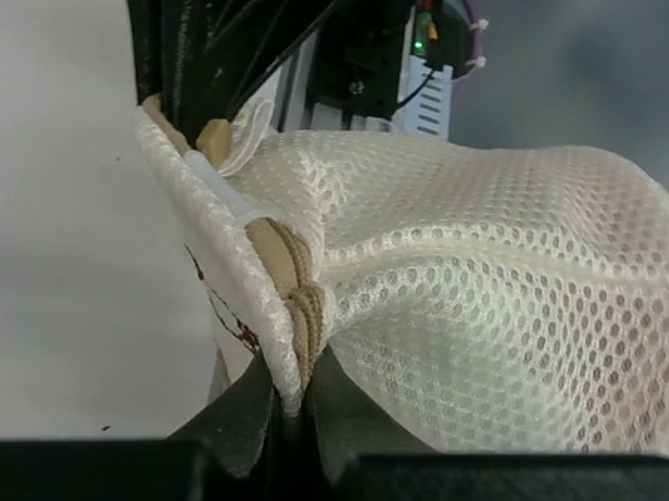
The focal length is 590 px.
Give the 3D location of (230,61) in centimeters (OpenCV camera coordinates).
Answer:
(-2.9, -5.2, 16.1)

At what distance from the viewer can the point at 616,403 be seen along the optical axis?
158 mm

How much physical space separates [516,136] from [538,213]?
14.17 inches

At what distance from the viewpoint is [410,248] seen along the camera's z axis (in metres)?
0.144

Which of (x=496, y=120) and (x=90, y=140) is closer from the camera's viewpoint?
(x=90, y=140)

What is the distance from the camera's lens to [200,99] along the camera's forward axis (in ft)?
0.515

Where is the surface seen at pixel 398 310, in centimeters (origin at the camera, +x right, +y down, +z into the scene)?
(1.5, 1.5, 14.1)

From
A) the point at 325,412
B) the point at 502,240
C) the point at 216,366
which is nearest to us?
the point at 325,412

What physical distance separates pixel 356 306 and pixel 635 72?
56.4cm

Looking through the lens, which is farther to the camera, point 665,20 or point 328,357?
point 665,20

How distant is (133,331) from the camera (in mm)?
342

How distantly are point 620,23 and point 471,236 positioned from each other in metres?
0.559

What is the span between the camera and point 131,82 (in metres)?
0.398

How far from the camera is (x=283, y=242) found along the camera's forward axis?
0.377 feet

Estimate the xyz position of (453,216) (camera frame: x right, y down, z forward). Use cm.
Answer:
(3.1, -0.9, 15.4)

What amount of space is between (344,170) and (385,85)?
31.7 cm

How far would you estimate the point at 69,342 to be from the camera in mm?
328

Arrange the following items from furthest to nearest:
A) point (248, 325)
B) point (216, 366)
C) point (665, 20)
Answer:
point (665, 20)
point (216, 366)
point (248, 325)

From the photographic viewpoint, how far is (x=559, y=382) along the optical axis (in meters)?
0.156

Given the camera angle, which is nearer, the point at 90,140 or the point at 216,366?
the point at 216,366

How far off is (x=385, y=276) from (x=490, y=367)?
0.039 m

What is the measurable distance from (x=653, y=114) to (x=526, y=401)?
1.688 ft

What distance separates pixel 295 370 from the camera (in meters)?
0.108
